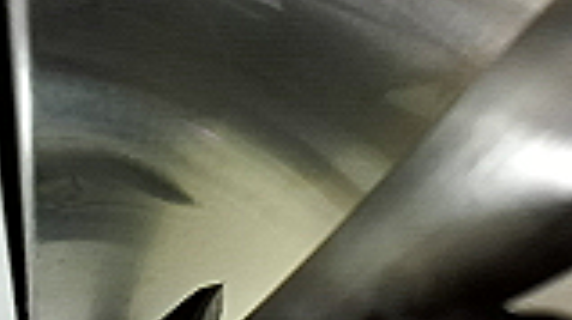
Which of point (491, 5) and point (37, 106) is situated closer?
point (37, 106)

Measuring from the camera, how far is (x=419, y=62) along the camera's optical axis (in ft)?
0.529

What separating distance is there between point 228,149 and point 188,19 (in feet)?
0.259

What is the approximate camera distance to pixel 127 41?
117 mm

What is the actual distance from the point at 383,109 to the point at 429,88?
2.7 centimetres

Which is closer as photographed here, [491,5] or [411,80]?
[491,5]

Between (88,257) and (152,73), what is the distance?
0.550 feet

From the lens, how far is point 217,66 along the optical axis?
13.6 cm

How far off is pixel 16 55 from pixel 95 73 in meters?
0.023

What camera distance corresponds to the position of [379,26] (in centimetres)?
14.0

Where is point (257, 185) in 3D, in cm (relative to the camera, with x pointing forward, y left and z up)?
(22.2, 2.0, -1.7)

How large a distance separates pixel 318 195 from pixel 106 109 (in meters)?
0.155

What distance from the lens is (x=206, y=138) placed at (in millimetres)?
170

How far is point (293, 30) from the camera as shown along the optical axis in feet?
0.433

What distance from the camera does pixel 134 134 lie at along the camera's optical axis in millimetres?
155

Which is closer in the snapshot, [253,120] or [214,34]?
[214,34]

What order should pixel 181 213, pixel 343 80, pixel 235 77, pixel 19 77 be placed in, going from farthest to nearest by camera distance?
pixel 181 213 > pixel 343 80 > pixel 235 77 > pixel 19 77

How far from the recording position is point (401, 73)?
0.164m

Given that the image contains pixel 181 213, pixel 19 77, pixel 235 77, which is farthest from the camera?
pixel 181 213

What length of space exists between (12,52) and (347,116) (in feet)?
0.479

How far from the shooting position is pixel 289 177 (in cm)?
22.1

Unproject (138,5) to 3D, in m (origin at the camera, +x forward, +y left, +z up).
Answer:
(0.107, 0.049, 0.051)

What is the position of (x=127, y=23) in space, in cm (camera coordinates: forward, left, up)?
(11.1, 5.4, 4.7)
